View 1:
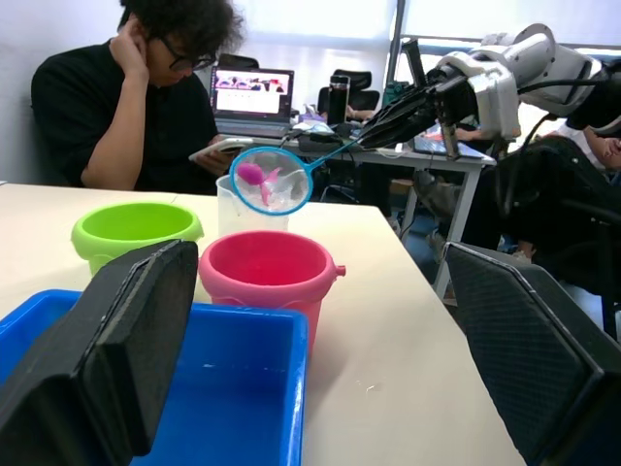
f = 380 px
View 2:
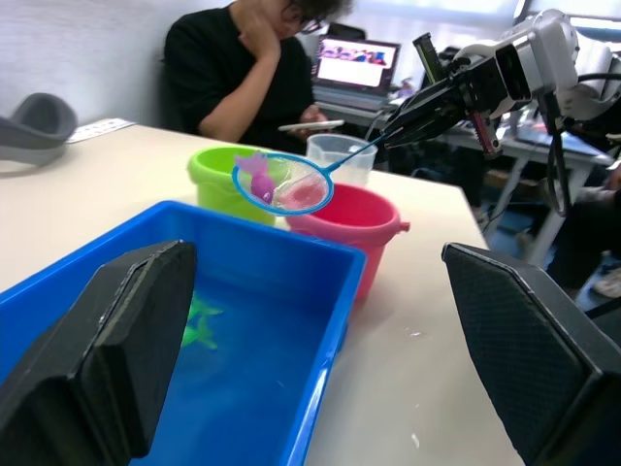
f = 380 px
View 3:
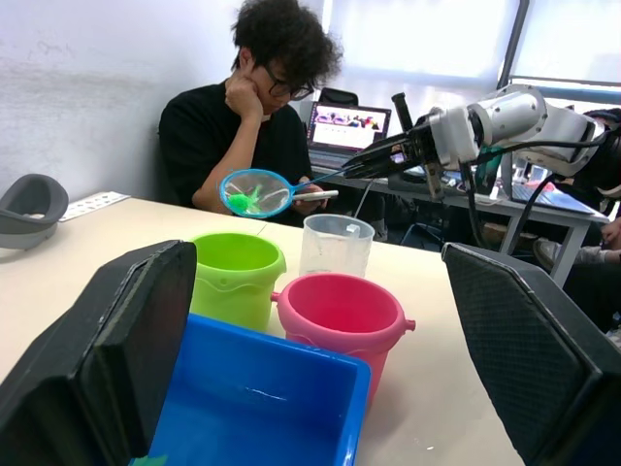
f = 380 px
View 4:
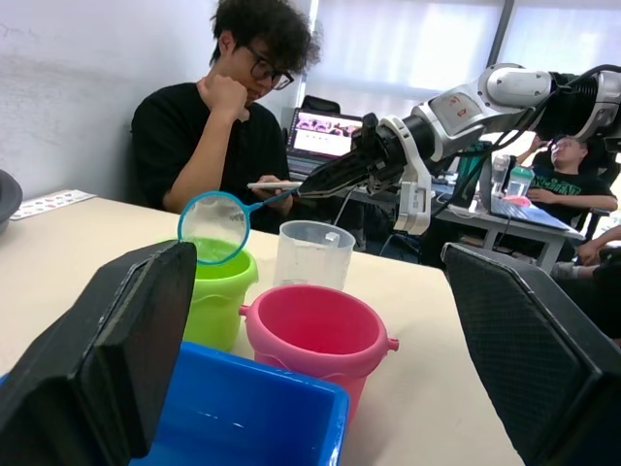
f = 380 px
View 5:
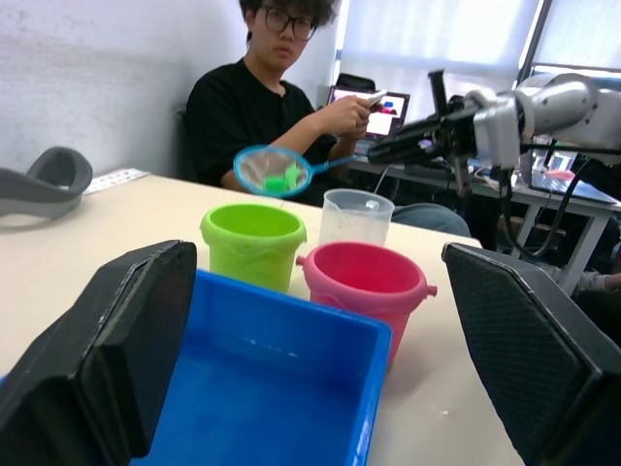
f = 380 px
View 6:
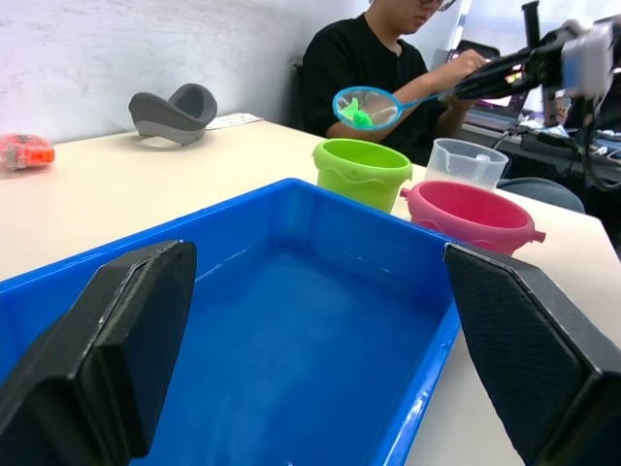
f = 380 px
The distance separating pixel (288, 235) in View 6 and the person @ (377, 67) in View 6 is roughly 0.802 m.
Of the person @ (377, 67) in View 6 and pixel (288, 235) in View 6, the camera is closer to pixel (288, 235) in View 6.
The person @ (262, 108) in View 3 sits 0.928 m from the camera.
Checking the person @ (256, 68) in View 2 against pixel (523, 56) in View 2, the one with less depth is pixel (523, 56) in View 2.
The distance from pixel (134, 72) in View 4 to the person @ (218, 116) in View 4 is 0.279 m.
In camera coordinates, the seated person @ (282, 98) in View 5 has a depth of 1.070 m.
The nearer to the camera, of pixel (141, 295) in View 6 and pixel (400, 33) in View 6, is pixel (141, 295) in View 6.
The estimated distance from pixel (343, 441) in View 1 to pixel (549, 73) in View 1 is 0.397 m.
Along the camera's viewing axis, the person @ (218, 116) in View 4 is 0.857 m out.
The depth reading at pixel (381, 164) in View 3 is 0.383 m.
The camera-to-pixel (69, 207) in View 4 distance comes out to 0.751 m.
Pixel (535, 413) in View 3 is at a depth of 0.064 m.
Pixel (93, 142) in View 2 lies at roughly 0.739 m from the camera.
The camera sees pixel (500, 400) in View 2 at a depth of 0.076 m.
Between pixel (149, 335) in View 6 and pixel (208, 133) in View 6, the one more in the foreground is pixel (149, 335) in View 6.
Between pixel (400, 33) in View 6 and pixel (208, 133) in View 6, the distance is 0.595 m.
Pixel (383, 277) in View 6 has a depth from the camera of 0.348 m.
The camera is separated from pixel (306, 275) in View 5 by 0.343 m.
